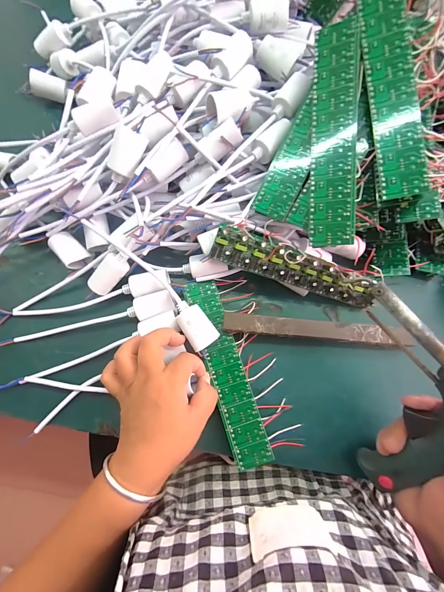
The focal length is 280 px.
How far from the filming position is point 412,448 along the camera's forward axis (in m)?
0.243

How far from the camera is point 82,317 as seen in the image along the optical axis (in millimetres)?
332

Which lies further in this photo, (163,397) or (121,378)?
(121,378)

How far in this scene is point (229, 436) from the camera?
28.6 cm

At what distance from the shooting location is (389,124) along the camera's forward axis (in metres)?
0.239

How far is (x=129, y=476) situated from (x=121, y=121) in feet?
1.105

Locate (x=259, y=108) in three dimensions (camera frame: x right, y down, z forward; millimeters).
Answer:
(43, -215, 315)

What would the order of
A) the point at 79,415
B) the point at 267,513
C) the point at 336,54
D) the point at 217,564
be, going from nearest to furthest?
the point at 217,564 < the point at 267,513 < the point at 336,54 < the point at 79,415

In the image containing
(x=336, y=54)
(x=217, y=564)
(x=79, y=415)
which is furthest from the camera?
(x=79, y=415)

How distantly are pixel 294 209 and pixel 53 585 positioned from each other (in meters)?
0.379

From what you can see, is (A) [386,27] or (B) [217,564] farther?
(A) [386,27]

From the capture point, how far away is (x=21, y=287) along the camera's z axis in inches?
13.02

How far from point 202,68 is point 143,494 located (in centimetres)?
42.1

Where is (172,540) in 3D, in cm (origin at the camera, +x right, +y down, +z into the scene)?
(-3.6, 17.7, 20.0)

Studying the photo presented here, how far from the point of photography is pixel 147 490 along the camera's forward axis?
0.233m

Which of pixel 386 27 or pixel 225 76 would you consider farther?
pixel 225 76

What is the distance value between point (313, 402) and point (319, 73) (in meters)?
0.333

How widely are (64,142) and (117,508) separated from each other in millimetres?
357

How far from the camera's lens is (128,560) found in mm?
190

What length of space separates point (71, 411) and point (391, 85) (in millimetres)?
442

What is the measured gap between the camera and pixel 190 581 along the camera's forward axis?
0.174m

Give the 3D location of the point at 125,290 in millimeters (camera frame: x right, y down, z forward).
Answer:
(-112, -6, 318)

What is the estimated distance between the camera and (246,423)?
0.951 feet
